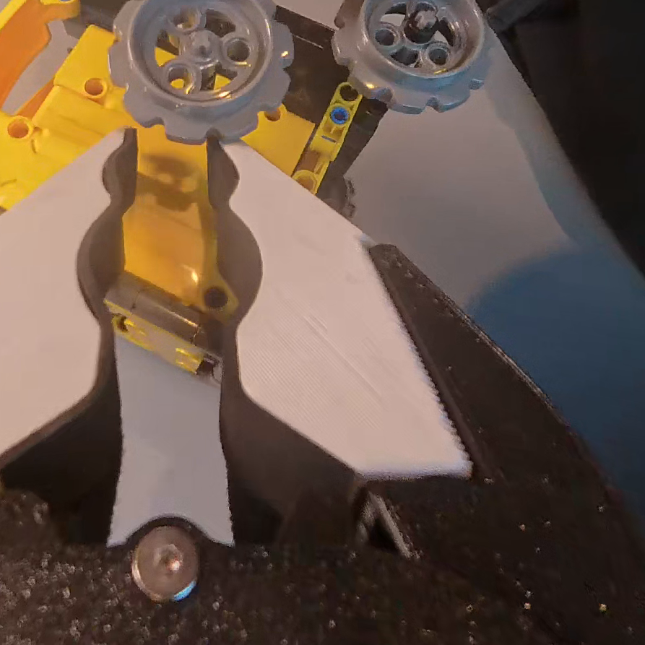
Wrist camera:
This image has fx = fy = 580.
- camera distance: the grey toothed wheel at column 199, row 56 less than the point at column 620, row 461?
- yes
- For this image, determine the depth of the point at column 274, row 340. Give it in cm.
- Roughly 8.2 cm from the viewpoint.
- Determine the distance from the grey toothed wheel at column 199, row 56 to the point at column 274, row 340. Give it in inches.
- That's roughly 2.7 in.
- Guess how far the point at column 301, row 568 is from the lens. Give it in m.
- Close to 0.059 m.
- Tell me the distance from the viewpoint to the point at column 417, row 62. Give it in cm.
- I'd say 14.6 cm.
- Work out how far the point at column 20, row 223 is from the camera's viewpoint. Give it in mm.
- 90 mm or so.
